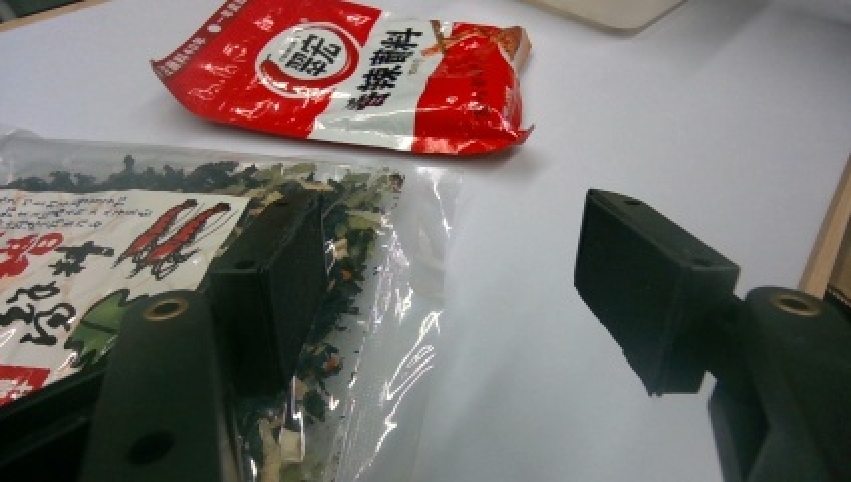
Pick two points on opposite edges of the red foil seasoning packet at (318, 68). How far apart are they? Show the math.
Real size ~ 20.9 cm
Opposite edges: (175, 51), (519, 94)
Size in the image = sqrt((519 - 175)**2 + (94 - 51)**2) = 347 px
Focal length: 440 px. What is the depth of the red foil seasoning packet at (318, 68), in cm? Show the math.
Distance = focal length * real size / size in the image = 440 * 20.9 / 347 = 26.5 cm
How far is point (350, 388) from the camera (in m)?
0.14
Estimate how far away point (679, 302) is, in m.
0.08
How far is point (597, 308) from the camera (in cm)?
10.1
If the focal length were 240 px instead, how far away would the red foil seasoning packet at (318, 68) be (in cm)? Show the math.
Distance = focal length * real size / size in the image = 240 * 20.9 / 347 = 14.5 cm
